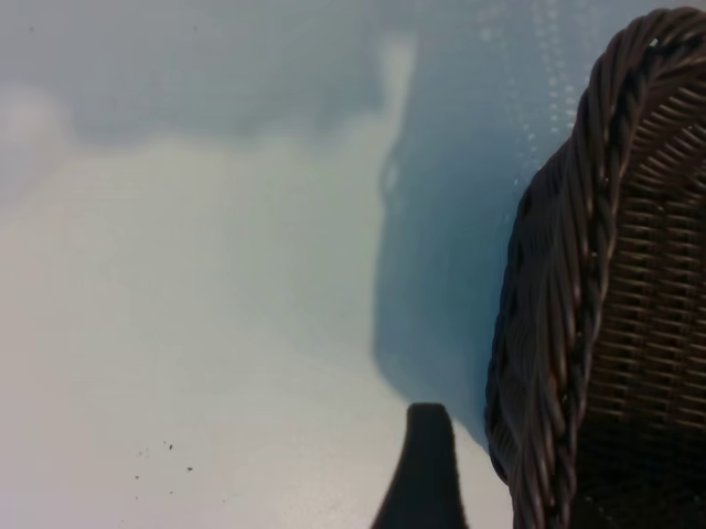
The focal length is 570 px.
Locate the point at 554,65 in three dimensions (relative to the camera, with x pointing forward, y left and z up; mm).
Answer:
(296, -100, 95)

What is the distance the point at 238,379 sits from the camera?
0.842ft

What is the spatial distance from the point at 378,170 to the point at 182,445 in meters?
0.153

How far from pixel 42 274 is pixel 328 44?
16.1cm

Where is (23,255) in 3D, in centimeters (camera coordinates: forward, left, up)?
(23.6, 13.8, -0.2)

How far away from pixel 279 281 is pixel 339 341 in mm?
40

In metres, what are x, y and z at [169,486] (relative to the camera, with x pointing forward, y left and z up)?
(0.249, 0.083, -0.103)

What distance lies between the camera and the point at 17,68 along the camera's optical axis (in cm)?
23.6

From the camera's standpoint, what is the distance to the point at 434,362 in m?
0.279

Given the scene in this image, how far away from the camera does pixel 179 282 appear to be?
25.1cm

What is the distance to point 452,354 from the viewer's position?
0.282m

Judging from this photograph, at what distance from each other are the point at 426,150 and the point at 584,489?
0.185 meters

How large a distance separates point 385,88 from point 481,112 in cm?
5.1

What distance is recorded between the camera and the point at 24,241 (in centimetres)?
23.7

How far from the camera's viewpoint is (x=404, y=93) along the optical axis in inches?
10.89

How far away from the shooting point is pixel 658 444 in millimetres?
298

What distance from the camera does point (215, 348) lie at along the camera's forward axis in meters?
0.254

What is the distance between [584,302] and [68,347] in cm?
20.3
